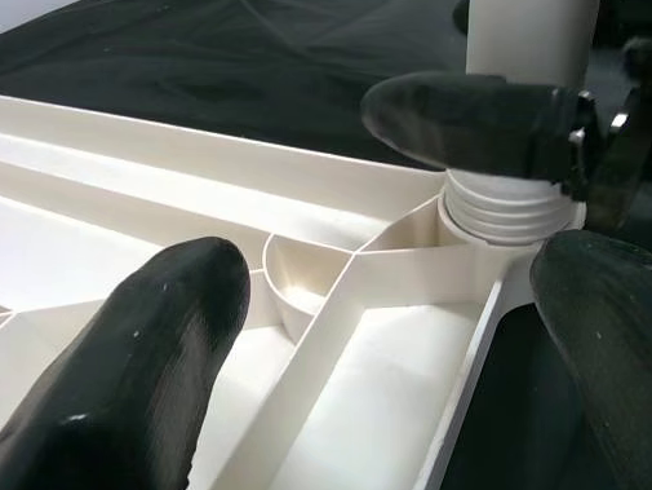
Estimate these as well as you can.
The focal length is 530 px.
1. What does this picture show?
Black robot fingers are around a white plastic piece with raised ribs, where a threaded cylindrical part sits in a round socket at its corner.
2. Which object has the greater depth, point (x=61, y=361) or point (x=208, y=84)?
point (x=208, y=84)
3. What is the depth value of the threaded collar at (x=504, y=207)? (in inches) A rough figure will do.
6
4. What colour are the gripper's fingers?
The gripper's fingers are black.
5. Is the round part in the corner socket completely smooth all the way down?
No, it has screw-like ridges near its lower end.
6. how far away is point (x=638, y=115) from the camera in this shot
(in inches) A rough figure will do.
5
